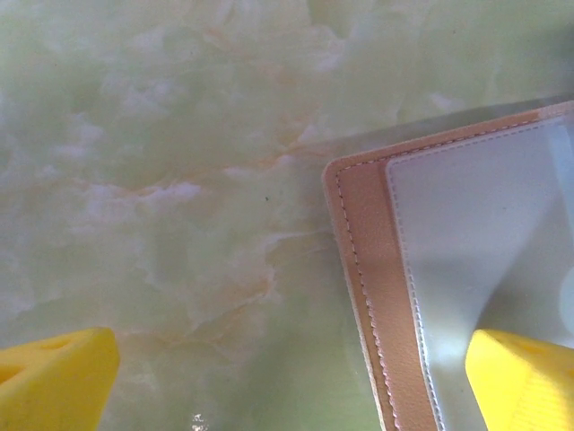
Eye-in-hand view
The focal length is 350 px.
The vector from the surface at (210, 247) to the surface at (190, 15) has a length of 7 cm.
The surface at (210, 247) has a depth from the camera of 10 cm.
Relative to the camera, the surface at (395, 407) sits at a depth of 10 cm.
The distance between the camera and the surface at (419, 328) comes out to 10 cm.
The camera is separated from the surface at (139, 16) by 11 cm.
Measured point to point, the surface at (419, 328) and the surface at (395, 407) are 2 cm apart.
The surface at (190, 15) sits 11 cm from the camera.
